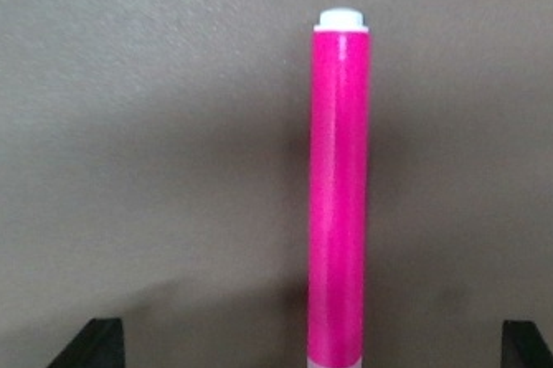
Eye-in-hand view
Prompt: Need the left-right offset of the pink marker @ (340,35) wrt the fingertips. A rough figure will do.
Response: For the pink marker @ (340,35): 7 millimeters right.

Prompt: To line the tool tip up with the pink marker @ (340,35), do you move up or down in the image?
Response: It has to go up to point at the pink marker @ (340,35).

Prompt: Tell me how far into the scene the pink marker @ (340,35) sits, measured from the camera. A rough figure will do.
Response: 158 millimeters or so.

